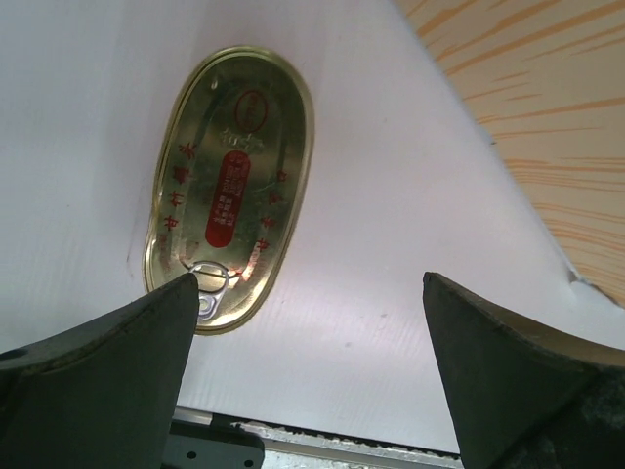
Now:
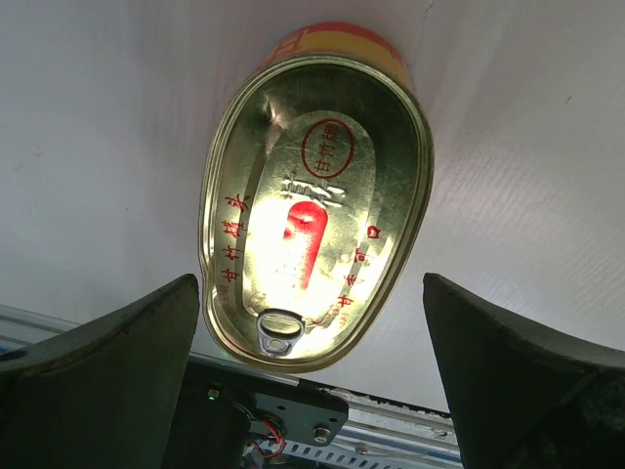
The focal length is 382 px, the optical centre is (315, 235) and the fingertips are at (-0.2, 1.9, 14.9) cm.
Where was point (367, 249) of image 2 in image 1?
[278, 192]
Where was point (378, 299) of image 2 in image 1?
[282, 247]
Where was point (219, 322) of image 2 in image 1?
[153, 278]
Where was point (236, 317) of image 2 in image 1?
[170, 271]
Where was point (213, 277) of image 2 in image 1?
[156, 225]
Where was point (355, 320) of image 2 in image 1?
[269, 271]
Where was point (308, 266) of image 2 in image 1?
[235, 208]
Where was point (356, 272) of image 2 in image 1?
[270, 214]
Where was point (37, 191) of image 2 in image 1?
out of view
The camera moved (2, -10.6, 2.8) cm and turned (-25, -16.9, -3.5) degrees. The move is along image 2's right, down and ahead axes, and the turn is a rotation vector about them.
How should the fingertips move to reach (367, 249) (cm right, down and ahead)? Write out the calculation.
In image 1: (278, 192)
Lens distortion: small
Corrected for the turn = (278, 192) rotated by (25, 16.9, 3.5) degrees = (406, -1)
Disparity in y = -1 - 249 = -250 px
Pixels from centre = -1 - 235 = -236 px
Depth = (focal length * move down - pixels from centre * move ahead) / disparity = (382 * (-10.6) - (-236) * 2.8) / (-250) = (-4049.2 - (-660.8)) / (-250) = -3388.4 / (-250) = 13.6 cm
Right of the camera = (x - centre x) * depth / focal length = (367 - 315) * 13.6 / 382 = 1.9 cm
Down from the camera = (y - centre y) * depth / focal length = (249 - 235) * 13.6 / 382 = 0.5 cm
From the fingertips = (right, down, depth) - fingertips = (1.9, 0.5, 13.6) - (-0.2, 1.9, 14.9) = (2.1, -1.4, -1.3) cm
Is that point where the fingertips would close? no
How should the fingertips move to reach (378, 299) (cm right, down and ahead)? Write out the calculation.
In image 1: (282, 247)
Lens distortion: small
Corrected for the turn = (282, 247) rotated by (25, 16.9, 3.5) degrees = (405, 70)
Disparity in y = 70 - 299 = -229 px
Pixels from centre = 70 - 235 = -165 px
Depth = (focal length * move down - pixels from centre * move ahead) / disparity = (382 * (-10.6) - (-165) * 2.8) / (-229) = (-4049.2 - (-462)) / (-229) = -3587.2 / (-229) = 15.7 cm
Right of the camera = (x - centre x) * depth / focal length = (378 - 315) * 15.7 / 382 = 2.6 cm
Down from the camera = (y - centre y) * depth / focal length = (299 - 235) * 15.7 / 382 = 2.6 cm
From the fingertips = (right, down, depth) - fingertips = (2.6, 2.6, 15.7) - (-0.2, 1.9, 14.9) = (2.8, 0.7, 0.8) cm
Is that point where the fingertips would close? maybe
